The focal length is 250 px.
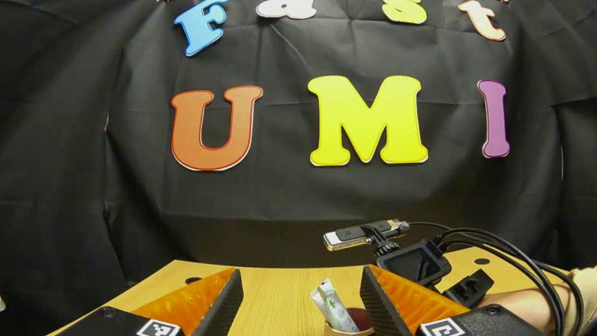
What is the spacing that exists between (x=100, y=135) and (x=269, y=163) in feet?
1.701

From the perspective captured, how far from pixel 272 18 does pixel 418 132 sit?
2.104ft

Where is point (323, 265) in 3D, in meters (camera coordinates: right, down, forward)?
(0.069, 0.313, 0.642)

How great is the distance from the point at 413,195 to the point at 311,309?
0.444 m

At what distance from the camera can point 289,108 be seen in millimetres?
665

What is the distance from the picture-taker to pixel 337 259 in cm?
64.3

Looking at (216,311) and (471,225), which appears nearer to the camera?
(216,311)

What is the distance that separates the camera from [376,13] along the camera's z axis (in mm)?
677

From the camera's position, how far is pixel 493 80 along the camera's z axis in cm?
60.8

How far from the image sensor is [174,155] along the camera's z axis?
0.634 meters

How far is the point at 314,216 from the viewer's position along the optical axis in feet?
2.103

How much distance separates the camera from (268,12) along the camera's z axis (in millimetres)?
686

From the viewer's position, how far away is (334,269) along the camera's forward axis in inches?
24.57

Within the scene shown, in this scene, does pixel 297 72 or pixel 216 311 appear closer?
pixel 216 311

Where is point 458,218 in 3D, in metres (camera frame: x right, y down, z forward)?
(0.505, 0.181, 0.638)

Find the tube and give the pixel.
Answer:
(334,307)

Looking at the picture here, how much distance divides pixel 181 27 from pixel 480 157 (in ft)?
3.818

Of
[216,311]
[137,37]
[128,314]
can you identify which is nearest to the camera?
[128,314]
